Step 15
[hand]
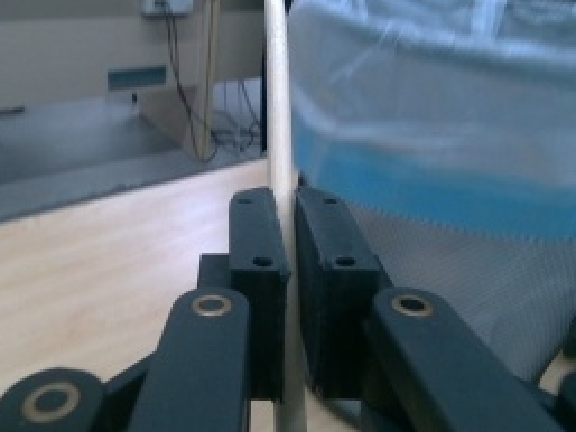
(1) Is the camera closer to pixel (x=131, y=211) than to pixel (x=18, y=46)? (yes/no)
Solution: yes
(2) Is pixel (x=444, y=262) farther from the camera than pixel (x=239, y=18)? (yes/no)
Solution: no
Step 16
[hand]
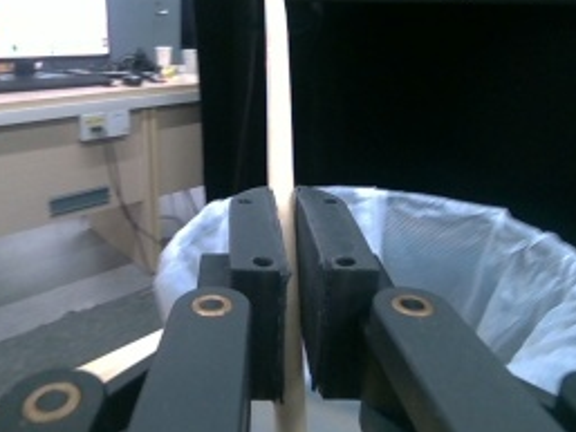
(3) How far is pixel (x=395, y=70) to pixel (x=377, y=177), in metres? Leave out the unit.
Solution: 0.31
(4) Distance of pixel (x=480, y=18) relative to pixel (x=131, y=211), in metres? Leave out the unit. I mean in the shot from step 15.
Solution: 0.39
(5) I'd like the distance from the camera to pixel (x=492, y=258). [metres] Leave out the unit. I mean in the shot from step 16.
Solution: 0.35
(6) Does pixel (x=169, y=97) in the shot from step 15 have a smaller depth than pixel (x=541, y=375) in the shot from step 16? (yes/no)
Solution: no
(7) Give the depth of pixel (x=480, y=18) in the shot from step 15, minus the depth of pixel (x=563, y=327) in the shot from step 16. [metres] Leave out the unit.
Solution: 0.11
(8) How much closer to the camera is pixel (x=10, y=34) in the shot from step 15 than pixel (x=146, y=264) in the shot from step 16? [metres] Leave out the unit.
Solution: 0.61
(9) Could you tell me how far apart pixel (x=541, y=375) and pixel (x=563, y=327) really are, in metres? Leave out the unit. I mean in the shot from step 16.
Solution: 0.06
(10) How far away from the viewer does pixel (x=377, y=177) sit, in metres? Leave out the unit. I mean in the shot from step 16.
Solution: 1.46
